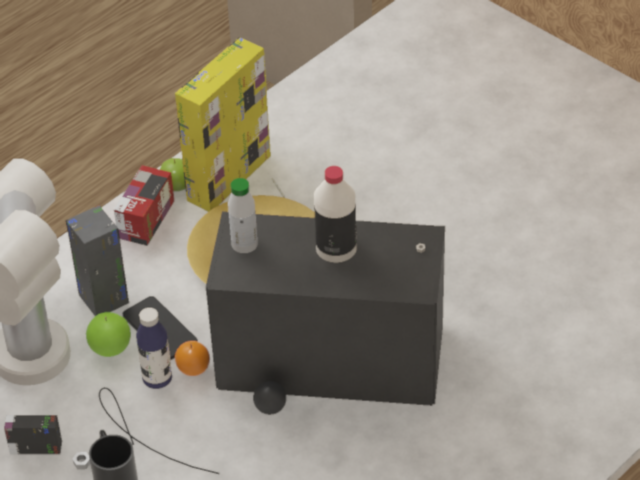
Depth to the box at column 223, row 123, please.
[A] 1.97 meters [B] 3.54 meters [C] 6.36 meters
[B] 3.54 meters

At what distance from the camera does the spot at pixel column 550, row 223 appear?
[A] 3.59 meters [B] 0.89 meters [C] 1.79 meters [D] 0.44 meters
[A] 3.59 meters

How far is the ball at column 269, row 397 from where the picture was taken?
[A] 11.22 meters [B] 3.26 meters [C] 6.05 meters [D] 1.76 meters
[B] 3.26 meters

